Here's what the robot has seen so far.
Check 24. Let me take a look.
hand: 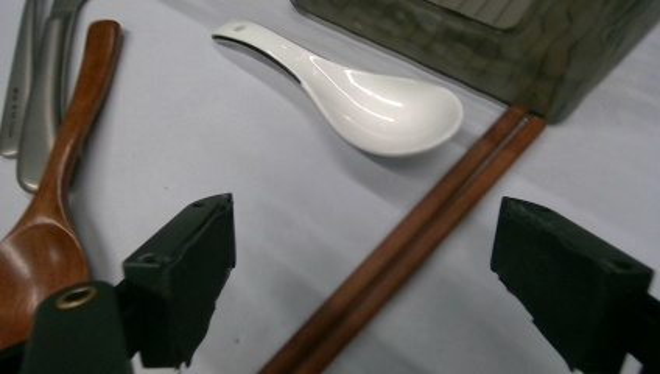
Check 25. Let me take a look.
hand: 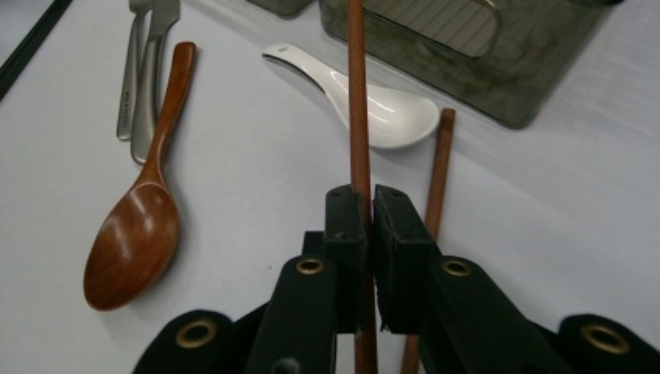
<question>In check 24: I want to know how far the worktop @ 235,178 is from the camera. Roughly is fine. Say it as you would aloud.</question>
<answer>One hundred thirty-six millimetres.</answer>
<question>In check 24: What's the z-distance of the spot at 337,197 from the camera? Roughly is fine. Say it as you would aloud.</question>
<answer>One hundred thirty millimetres.</answer>
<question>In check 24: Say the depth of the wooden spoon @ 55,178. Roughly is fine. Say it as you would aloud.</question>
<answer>One hundred twenty-six millimetres.</answer>
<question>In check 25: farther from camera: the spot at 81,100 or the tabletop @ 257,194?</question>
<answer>The spot at 81,100.</answer>
